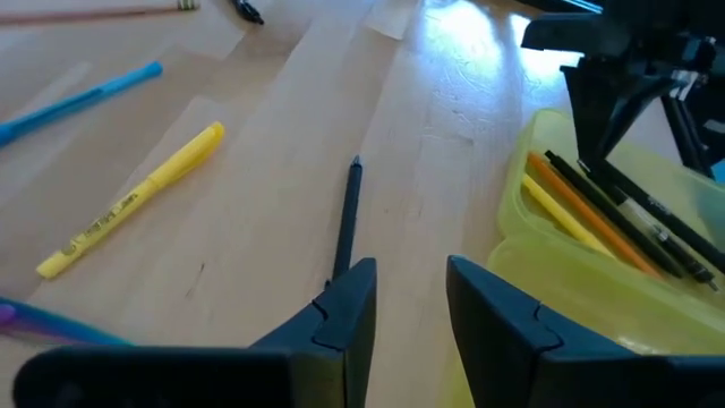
- Under 11 cm from the camera, pixel (84, 176)? Answer yes or no.
- no
- i need the depth for pixel (680, 269)
Use a full sentence.
- The z-distance from the camera to pixel (680, 269) is 29.9 cm.
- Give me the depth of pixel (278, 218). Use a full sentence.
- Looking through the camera, pixel (278, 218) is about 25.4 cm away.
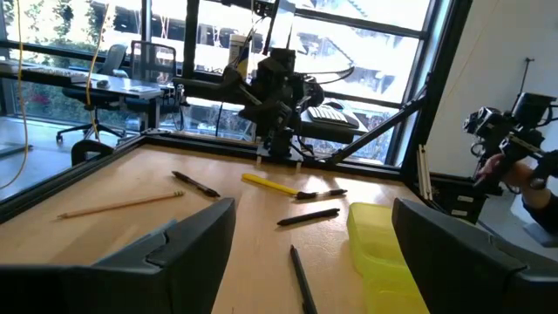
- Under 20 cm from the camera, pixel (36, 211)? Answer yes or no.
- no
- i need the depth for pixel (226, 292)
Use a full sentence.
- The z-distance from the camera to pixel (226, 292) is 32.1 cm.
- Give me the depth of pixel (137, 220). Use a full sentence.
- Looking through the camera, pixel (137, 220) is about 42.7 cm away.
